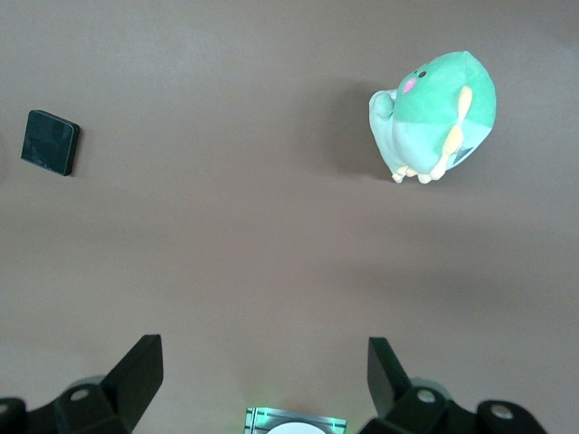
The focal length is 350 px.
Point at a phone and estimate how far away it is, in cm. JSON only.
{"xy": [51, 143], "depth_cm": 54.0}
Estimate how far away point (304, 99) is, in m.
0.52
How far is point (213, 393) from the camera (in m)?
0.66
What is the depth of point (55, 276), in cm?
61.6
